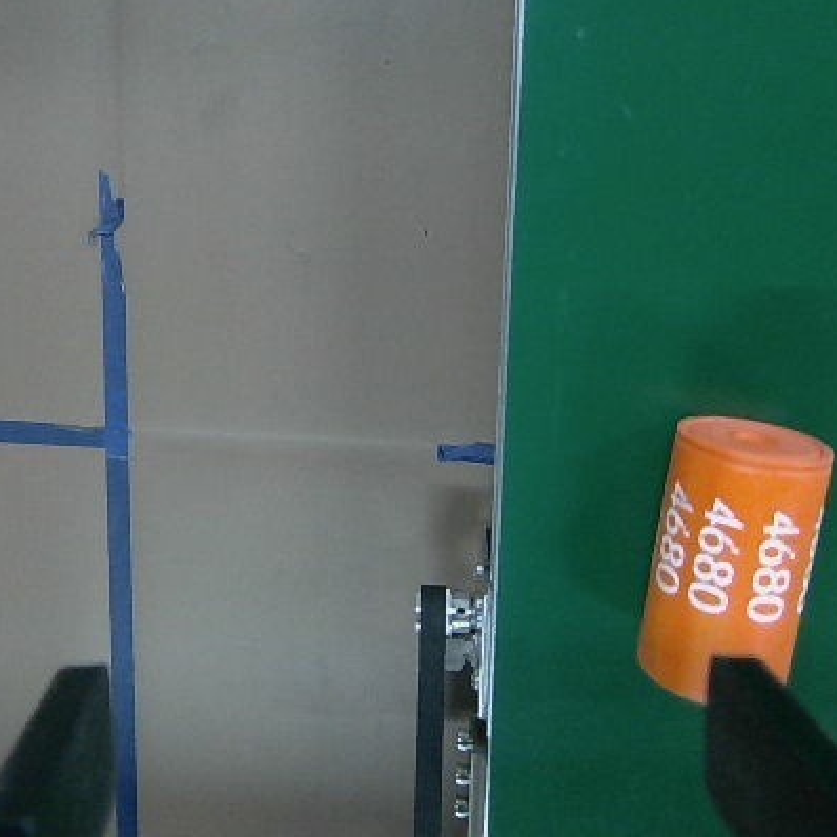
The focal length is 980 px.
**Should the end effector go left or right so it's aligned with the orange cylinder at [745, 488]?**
right

